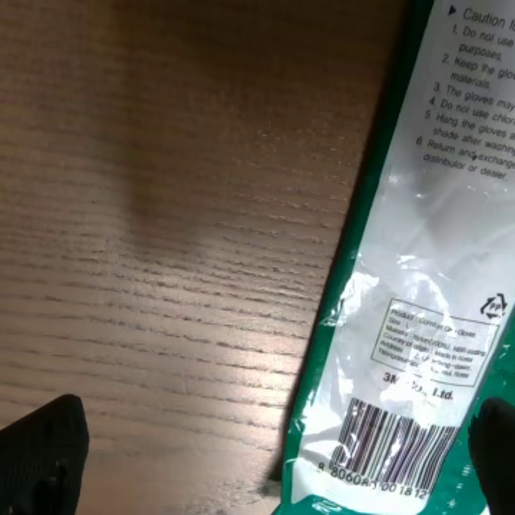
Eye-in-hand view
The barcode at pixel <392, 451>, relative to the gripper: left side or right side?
Right, judging by the image.
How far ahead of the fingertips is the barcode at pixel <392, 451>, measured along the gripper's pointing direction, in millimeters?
The barcode at pixel <392, 451> is 38 millimeters ahead.
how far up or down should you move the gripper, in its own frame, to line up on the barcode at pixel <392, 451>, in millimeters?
Shift 52 millimeters down.
